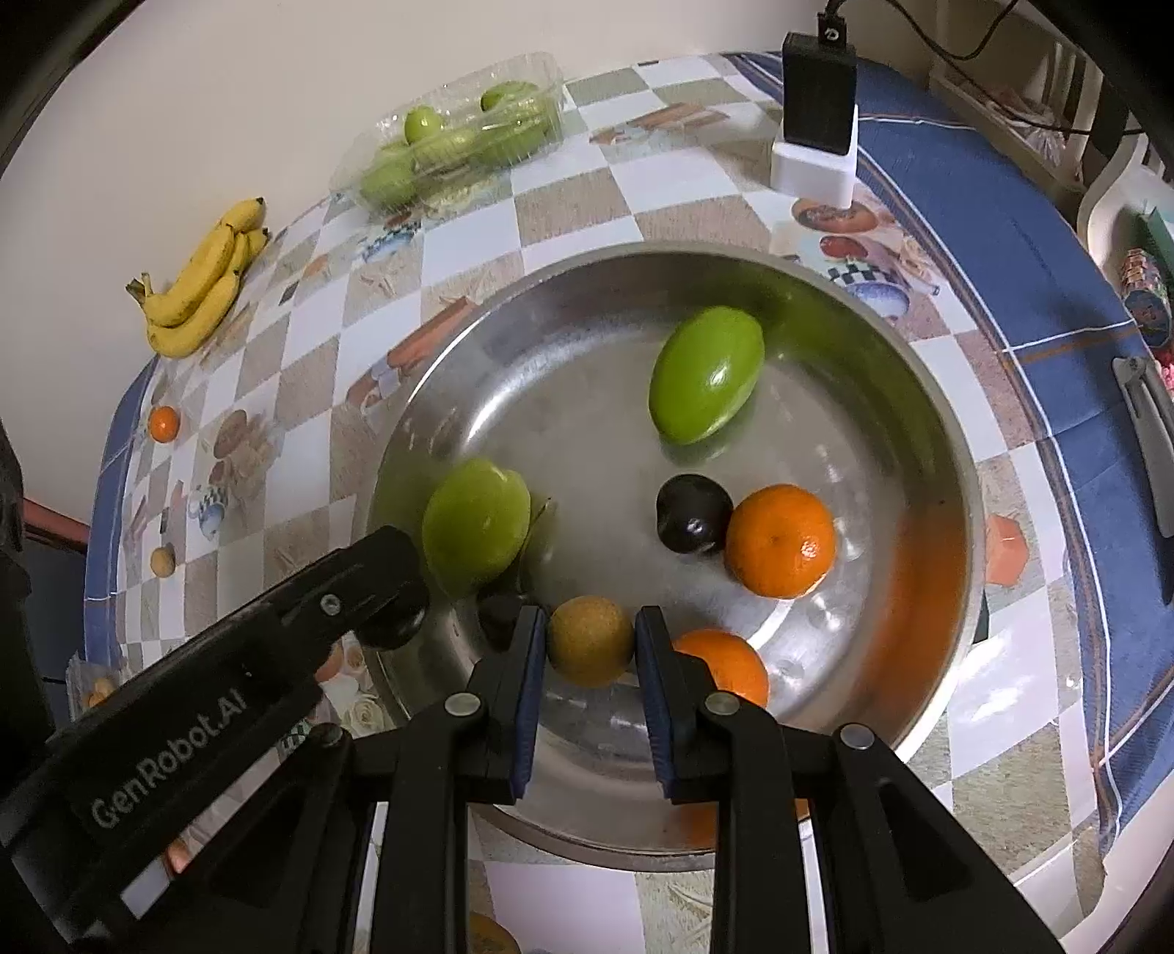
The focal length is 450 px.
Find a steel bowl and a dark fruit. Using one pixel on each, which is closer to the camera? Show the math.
Steel bowl: at (540, 389), depth ~ 19.4 cm
Dark fruit: at (695, 508), depth ~ 14.4 cm
Comparison: 14.4 < 19.4
Closer: dark fruit
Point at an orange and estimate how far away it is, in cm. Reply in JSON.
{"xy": [780, 538], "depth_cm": 12.4}
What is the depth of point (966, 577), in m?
0.104
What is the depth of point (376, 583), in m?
0.111
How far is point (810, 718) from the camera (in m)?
0.132
